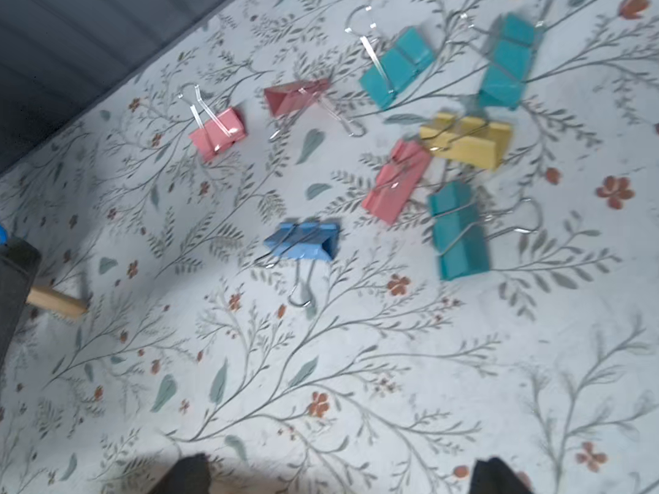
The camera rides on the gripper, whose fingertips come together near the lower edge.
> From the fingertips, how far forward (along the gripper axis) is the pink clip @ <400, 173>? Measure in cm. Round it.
~20 cm
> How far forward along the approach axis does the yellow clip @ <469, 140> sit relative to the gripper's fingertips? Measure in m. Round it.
~0.18 m
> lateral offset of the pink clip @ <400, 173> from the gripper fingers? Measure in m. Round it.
0.04 m to the right
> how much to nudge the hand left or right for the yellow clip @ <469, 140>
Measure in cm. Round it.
7 cm to the right
